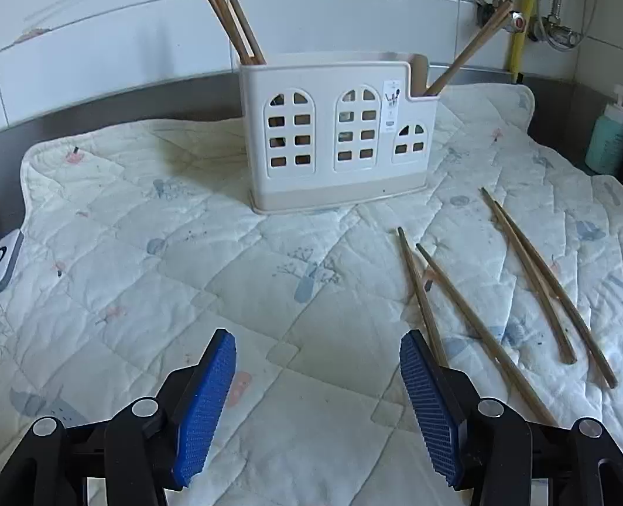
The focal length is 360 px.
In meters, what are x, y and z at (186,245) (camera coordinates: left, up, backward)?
(0.111, 0.006, -0.308)

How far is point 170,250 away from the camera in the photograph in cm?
30.2

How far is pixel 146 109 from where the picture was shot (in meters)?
0.383

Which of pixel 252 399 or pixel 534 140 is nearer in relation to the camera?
pixel 252 399

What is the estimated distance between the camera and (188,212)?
1.146ft

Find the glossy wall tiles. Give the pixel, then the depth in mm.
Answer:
(325, 13), 388 mm

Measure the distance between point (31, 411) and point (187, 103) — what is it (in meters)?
0.369

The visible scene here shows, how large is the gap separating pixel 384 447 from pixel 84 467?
155 mm

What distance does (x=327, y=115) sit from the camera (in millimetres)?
297

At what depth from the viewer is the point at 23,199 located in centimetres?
38.3

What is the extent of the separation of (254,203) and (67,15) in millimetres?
345

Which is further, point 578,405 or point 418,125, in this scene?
point 418,125

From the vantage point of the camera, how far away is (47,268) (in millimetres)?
282

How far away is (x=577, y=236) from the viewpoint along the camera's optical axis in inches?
12.20

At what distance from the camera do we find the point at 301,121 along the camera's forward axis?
0.296 m

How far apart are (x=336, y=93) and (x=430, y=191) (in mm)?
159

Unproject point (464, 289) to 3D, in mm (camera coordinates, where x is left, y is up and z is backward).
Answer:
(-118, -28, -261)

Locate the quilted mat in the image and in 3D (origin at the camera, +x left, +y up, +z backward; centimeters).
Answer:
[255,312], at (3.9, -4.2, -24.8)

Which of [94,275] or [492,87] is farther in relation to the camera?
[492,87]
